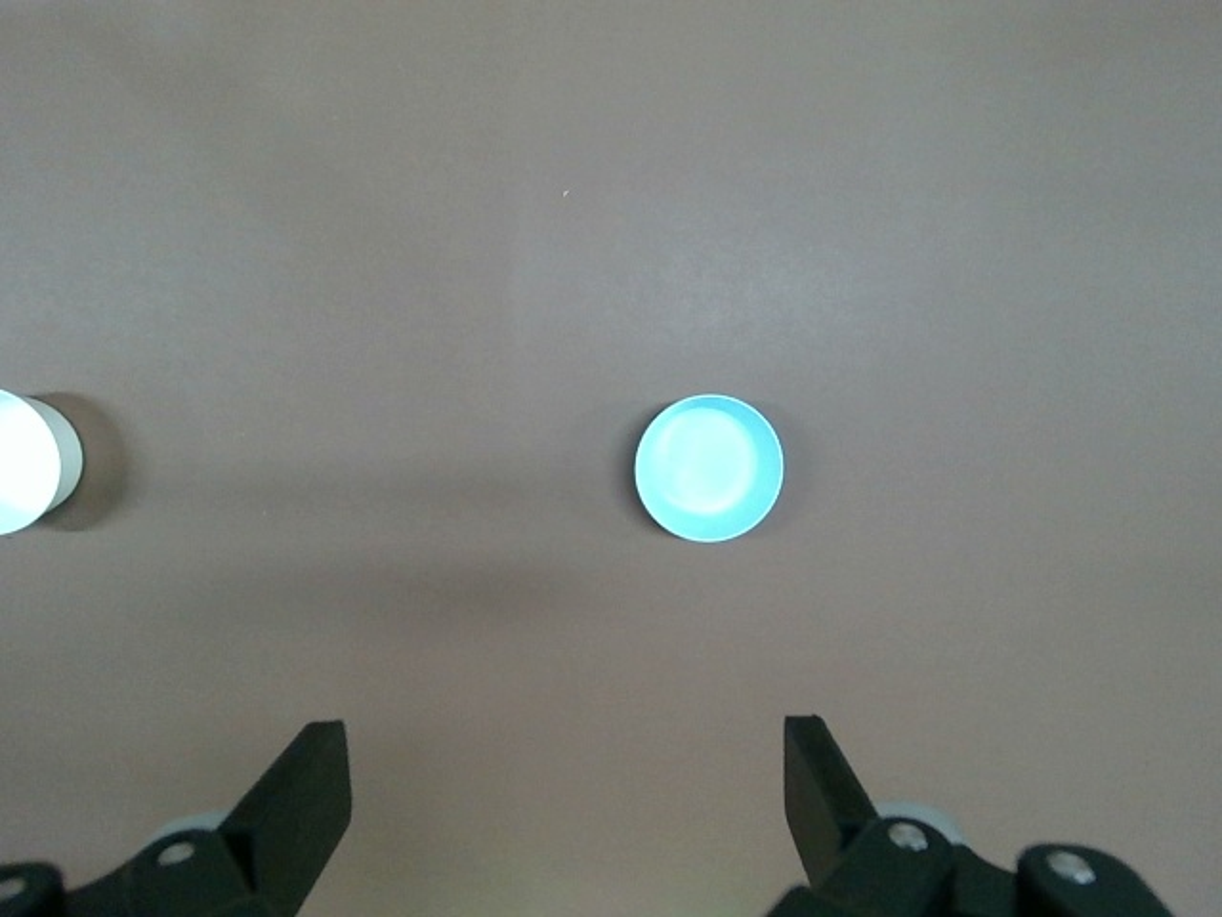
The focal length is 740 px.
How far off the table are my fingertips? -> 0.481 metres
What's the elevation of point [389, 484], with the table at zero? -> 0.000 metres
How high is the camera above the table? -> 0.635 metres
